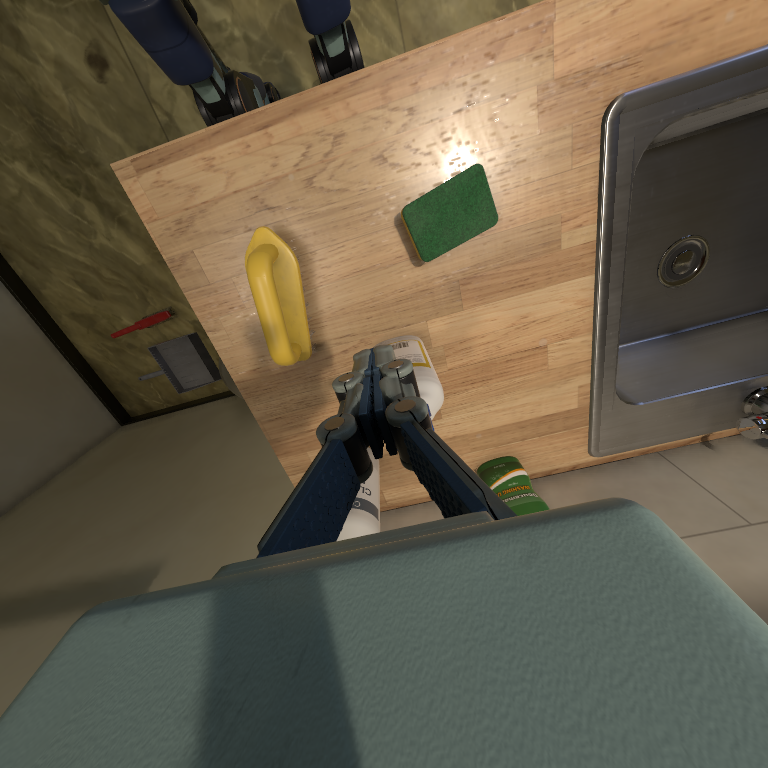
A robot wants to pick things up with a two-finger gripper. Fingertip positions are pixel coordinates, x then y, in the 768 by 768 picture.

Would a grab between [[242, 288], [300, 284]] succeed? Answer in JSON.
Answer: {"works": true}

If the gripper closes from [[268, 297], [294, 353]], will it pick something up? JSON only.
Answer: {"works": false, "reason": "too_narrow"}

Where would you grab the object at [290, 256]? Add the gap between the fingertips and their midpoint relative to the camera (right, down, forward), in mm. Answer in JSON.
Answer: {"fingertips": [[241, 291], [309, 315]], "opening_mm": 79, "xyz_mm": [-126, -94, 346]}

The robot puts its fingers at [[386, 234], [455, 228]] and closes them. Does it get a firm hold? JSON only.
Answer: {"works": false, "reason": "finger_hits_object"}

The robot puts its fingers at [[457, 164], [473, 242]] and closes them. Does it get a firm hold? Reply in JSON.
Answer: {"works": true}

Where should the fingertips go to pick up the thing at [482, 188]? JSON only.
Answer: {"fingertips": [[431, 178], [459, 252]]}

